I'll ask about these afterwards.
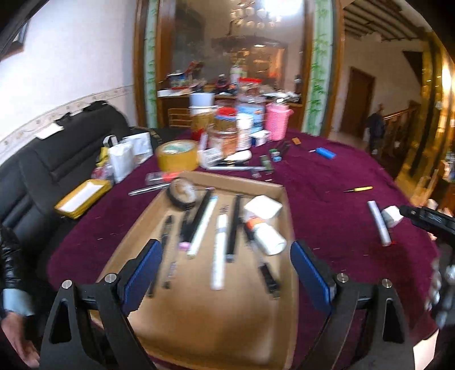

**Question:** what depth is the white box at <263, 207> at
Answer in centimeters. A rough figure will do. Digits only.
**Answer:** 28

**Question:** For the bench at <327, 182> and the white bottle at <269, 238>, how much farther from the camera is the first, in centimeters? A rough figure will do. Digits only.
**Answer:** 19

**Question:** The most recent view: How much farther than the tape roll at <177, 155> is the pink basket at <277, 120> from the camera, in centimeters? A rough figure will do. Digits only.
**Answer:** 20

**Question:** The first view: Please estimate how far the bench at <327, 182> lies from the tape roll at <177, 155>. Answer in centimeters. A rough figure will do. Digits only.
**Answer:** 39

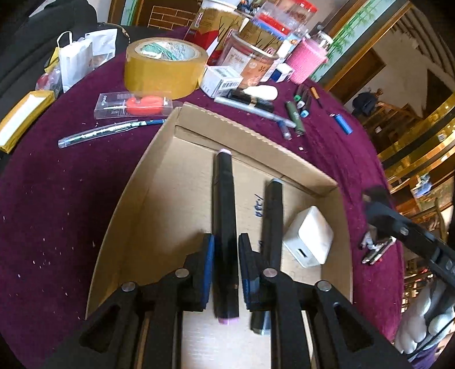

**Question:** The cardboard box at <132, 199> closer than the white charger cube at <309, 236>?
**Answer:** yes

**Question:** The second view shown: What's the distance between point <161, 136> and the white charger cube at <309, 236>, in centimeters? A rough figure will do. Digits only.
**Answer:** 15

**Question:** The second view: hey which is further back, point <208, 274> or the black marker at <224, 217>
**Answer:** black marker at <224, 217>

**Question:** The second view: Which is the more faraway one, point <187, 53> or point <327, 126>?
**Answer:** point <327, 126>

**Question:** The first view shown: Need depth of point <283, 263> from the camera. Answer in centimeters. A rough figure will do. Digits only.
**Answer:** 21

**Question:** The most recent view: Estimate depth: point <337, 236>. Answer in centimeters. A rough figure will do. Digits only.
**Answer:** 16

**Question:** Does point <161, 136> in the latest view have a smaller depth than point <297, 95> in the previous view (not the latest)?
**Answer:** yes

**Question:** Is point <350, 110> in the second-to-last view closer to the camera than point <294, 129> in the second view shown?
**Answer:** no

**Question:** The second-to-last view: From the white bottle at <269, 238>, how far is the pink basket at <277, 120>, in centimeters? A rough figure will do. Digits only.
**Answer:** 50

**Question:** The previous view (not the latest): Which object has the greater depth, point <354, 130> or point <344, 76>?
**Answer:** point <354, 130>

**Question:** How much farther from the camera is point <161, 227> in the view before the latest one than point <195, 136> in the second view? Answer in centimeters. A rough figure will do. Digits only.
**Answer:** 10

